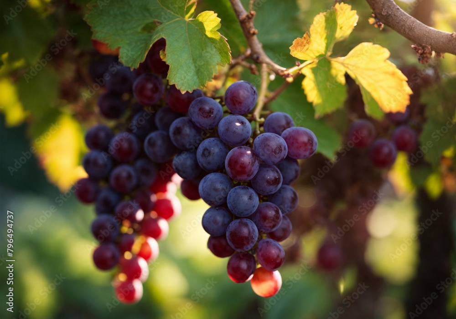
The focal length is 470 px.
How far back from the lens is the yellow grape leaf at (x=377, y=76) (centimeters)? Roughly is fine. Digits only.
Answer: 25
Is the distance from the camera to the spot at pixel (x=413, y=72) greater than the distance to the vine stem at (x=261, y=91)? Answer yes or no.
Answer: Yes
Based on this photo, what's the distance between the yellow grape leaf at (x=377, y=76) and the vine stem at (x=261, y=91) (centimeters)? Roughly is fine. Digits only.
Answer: 6
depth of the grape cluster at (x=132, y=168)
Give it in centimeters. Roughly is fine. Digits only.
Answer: 28
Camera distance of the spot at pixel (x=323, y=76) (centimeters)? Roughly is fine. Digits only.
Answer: 26
